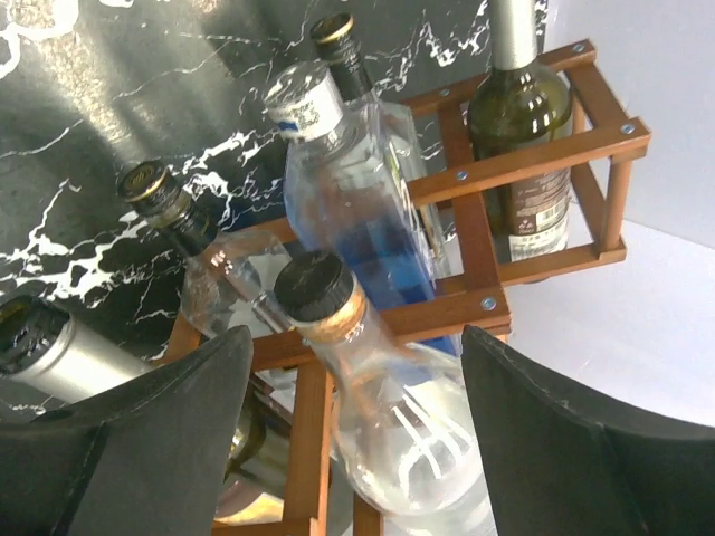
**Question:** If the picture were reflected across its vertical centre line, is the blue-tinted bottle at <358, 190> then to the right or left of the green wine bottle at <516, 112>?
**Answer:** right

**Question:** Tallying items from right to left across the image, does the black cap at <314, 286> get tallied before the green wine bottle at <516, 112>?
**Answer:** no

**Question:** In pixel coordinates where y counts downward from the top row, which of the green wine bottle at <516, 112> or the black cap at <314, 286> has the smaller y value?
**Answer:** the green wine bottle

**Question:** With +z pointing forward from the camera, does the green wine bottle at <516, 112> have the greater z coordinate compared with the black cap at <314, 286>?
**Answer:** yes

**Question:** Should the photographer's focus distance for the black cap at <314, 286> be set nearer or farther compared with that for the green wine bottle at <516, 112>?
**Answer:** nearer

